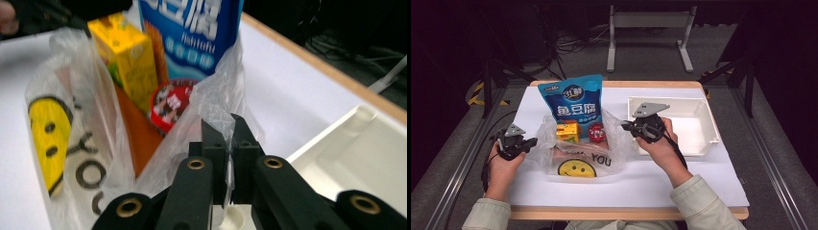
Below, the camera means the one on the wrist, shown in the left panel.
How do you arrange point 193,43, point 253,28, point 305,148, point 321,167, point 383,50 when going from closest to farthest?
point 305,148, point 193,43, point 321,167, point 253,28, point 383,50

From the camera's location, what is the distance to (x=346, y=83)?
383 millimetres

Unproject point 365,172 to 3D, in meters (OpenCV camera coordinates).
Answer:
(0.182, 0.065, 0.233)

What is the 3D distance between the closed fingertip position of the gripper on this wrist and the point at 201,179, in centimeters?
5.4

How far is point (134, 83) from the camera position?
9.34 inches

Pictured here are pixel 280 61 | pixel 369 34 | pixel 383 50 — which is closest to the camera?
pixel 280 61

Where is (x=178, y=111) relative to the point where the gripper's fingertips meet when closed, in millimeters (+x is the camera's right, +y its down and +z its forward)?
(-31, -10, 80)

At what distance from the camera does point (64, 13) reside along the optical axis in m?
0.294

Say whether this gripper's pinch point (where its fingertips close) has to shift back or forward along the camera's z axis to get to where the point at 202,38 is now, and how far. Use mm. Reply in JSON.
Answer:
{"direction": "forward", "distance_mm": 75}

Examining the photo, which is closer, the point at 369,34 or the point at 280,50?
the point at 280,50

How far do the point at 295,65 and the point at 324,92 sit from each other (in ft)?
0.237

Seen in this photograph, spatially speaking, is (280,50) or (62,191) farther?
(280,50)

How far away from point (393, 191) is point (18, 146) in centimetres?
42.0

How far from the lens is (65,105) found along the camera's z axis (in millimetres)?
222

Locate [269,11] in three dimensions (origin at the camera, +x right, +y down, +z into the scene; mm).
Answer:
(485, -757, 1523)

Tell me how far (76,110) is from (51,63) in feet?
0.276

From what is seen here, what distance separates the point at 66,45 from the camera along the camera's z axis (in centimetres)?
26.0

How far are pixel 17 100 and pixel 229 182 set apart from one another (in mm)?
340

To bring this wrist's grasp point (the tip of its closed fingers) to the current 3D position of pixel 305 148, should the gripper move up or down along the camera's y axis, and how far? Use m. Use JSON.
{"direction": "down", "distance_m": 0.022}

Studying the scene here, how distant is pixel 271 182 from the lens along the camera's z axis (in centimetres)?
5.9

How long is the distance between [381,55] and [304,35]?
1.903 ft

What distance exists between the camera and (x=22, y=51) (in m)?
0.347

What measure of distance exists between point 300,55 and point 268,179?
0.429 metres

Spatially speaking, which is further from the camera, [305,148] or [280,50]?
[280,50]

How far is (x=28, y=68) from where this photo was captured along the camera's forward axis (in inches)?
12.75

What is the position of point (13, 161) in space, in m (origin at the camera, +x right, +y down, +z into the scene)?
(-0.213, 0.052, 0.232)

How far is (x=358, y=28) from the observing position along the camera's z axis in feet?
4.742
